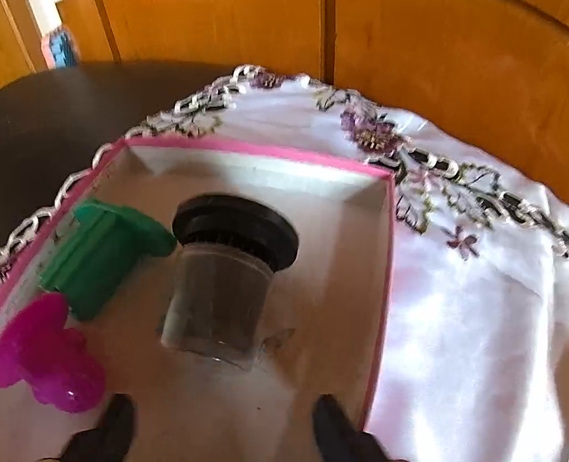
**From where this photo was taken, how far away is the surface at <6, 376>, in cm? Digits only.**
9.9

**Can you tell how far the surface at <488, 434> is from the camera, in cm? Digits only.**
12.5

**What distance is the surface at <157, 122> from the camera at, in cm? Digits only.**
29.7

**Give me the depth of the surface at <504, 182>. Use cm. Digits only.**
25.5

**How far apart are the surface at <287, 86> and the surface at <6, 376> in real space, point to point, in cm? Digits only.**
33.7

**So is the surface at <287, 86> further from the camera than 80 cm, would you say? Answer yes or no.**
No.

